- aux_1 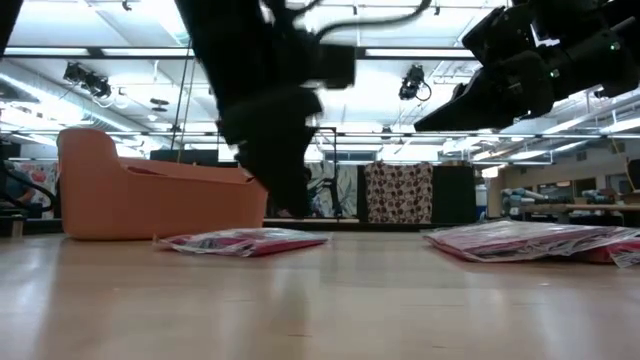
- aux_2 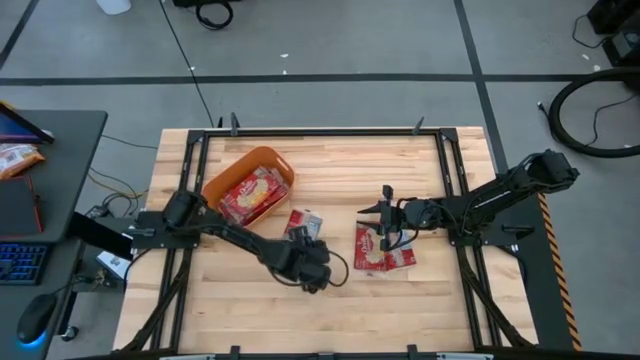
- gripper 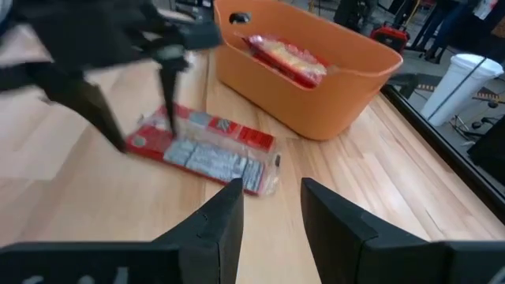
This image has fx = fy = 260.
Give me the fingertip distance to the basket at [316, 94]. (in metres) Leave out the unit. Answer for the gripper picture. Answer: 0.231
